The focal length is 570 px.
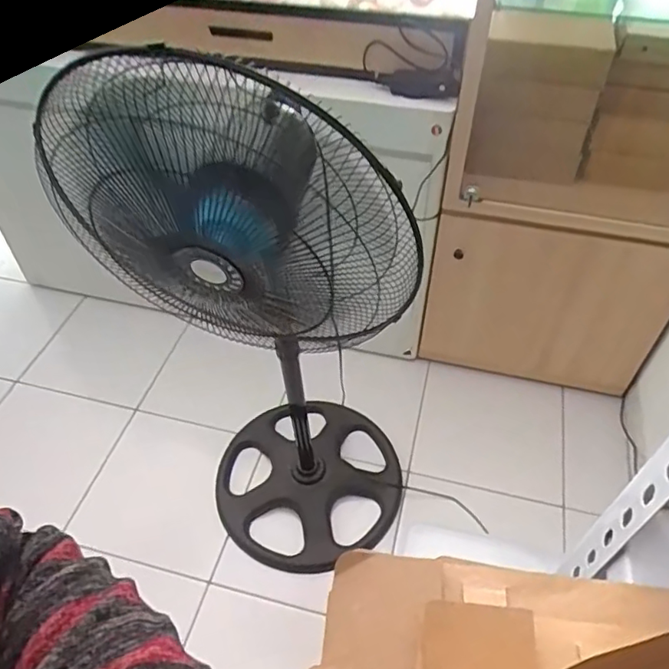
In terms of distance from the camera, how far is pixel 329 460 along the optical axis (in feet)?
4.999

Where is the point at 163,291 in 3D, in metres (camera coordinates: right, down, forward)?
(-0.242, -0.060, 0.808)

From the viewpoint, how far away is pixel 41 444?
1.804m

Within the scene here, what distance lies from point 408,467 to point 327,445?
0.757ft

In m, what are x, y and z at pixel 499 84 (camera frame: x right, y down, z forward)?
(0.357, -0.539, 1.234)

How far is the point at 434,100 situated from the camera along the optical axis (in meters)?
1.227

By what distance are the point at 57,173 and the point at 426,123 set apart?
803mm

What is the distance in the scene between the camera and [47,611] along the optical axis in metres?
0.245

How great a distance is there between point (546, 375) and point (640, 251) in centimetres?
50.1

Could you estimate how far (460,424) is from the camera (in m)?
1.894

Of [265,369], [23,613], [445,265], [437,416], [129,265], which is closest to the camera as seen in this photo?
[23,613]

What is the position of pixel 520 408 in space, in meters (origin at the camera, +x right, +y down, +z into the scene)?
(0.591, 0.235, 1.815)

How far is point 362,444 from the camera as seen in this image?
1.561 metres

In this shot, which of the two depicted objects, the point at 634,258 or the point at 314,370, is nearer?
the point at 634,258

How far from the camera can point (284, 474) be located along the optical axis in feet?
4.827

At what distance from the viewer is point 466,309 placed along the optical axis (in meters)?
1.648

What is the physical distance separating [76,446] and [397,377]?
103.8 cm

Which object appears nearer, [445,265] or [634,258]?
[634,258]

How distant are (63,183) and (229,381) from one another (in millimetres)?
1017

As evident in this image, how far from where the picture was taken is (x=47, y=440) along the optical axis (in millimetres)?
1791

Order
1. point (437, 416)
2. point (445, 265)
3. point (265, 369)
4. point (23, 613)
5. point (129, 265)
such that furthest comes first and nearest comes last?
point (437, 416)
point (265, 369)
point (445, 265)
point (129, 265)
point (23, 613)

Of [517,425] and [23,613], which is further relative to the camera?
[517,425]

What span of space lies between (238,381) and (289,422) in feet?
0.680
